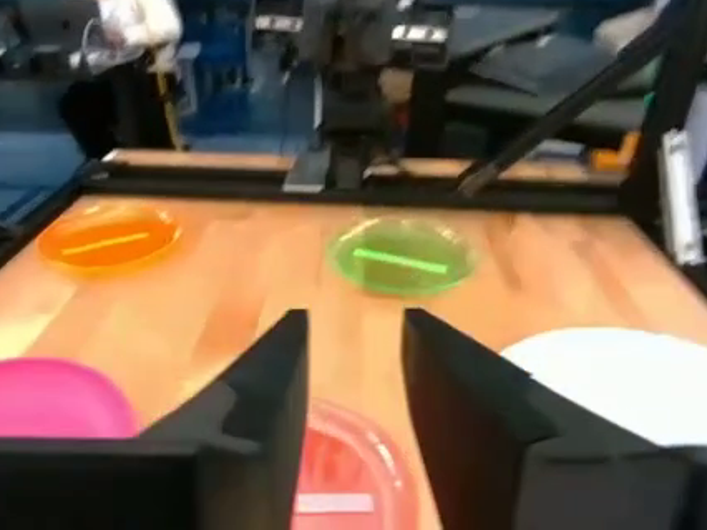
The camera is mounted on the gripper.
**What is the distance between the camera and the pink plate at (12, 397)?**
15.2 in

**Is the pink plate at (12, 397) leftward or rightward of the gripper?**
left

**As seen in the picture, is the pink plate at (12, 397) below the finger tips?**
yes

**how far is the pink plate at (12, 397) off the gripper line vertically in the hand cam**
down: 7.4 in

